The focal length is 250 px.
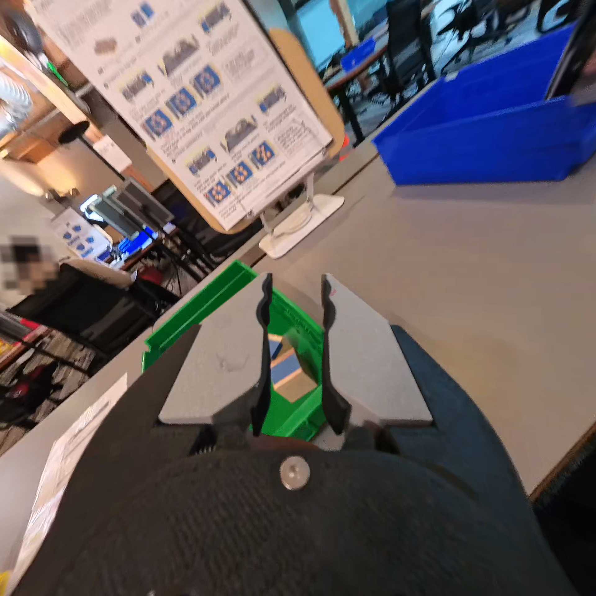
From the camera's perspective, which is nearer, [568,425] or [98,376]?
[568,425]

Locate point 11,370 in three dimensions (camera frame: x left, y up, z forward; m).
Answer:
(2.400, -0.609, 2.093)

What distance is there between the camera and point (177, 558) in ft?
0.130

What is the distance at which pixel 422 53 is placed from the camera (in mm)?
2543

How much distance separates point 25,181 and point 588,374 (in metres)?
7.665

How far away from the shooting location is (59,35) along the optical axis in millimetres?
393

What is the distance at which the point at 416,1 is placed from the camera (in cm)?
223.7

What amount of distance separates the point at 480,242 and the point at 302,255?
31.5cm

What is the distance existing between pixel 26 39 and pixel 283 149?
4885mm

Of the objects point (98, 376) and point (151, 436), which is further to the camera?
point (98, 376)

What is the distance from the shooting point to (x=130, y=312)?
1.814 metres

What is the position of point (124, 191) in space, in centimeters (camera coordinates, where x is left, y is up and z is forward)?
(103.5, 63.6, 149.6)

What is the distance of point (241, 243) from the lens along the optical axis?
1828 mm

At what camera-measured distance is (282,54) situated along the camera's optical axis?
0.457 meters

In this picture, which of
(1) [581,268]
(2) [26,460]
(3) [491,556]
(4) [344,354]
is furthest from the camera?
(2) [26,460]

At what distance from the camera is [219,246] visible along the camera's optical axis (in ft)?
6.143

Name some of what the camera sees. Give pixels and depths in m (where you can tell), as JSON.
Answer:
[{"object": "printed instruction sheet", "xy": [209, 97], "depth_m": 0.447}, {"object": "green bin", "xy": [193, 319]}, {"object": "white stand", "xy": [300, 225], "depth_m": 0.629}, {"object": "paper sheet", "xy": [64, 467], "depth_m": 0.488}, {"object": "grey table", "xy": [451, 274], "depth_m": 0.306}]

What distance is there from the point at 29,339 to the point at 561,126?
2972mm
